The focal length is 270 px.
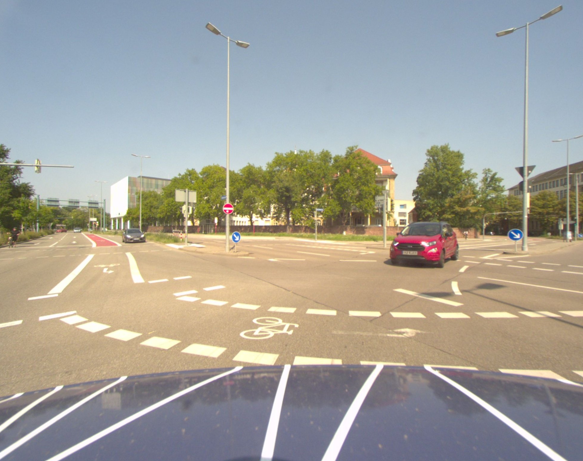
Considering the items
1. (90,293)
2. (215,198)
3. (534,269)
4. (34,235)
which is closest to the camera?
(90,293)

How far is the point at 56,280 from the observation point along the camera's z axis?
352 inches

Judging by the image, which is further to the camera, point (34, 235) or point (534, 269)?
point (34, 235)

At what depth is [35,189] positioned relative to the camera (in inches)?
2333

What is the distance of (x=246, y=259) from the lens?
544 inches

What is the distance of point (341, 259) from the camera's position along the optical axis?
1346cm

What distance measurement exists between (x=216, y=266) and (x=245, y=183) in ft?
180

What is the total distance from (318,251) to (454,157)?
204 feet

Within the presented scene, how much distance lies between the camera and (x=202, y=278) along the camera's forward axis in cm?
887

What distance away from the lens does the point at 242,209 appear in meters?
60.6

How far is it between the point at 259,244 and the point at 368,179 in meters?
37.5

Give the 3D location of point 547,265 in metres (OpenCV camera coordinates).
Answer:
(10.27, 1.41, 11.08)

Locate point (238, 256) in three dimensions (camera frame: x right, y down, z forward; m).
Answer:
(-2.73, 1.32, 13.97)

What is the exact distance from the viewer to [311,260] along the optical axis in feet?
43.7

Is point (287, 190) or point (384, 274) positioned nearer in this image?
point (384, 274)

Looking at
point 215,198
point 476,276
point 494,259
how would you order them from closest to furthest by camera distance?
point 476,276
point 494,259
point 215,198

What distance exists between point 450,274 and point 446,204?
62.4m

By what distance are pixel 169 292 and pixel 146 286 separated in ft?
4.37

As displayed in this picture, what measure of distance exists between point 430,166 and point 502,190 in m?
17.5

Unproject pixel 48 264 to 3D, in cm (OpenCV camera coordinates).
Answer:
(-1140, 159, 1265)

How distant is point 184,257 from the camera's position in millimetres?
14591

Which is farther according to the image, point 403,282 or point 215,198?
point 215,198

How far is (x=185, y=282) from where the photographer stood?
8.18 meters
